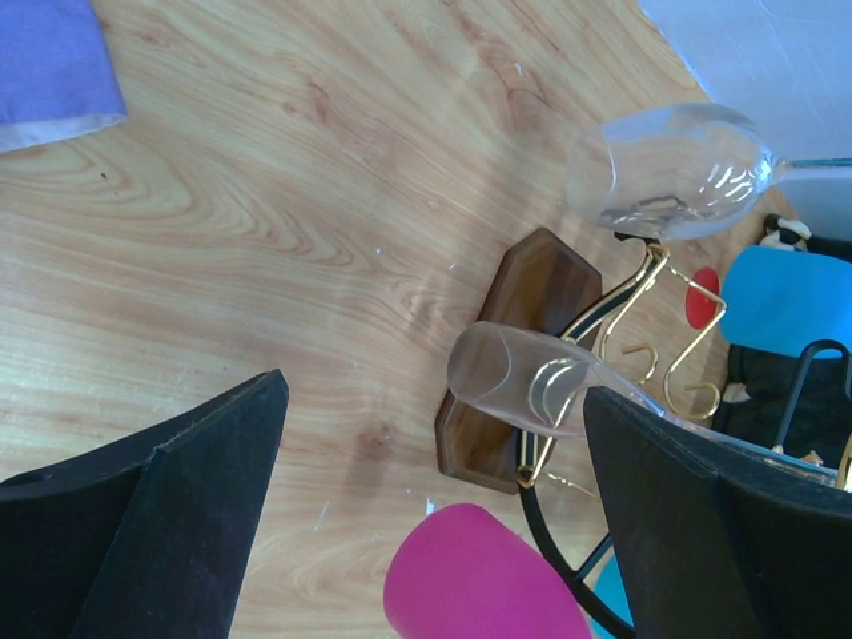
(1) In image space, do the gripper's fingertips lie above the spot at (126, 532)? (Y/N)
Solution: Y
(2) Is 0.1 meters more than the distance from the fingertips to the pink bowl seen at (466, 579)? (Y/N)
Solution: N
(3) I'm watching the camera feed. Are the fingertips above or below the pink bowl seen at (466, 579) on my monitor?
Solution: above
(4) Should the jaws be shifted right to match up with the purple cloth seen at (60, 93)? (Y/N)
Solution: N
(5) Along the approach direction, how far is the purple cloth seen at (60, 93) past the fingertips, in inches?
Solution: 5.1 inches
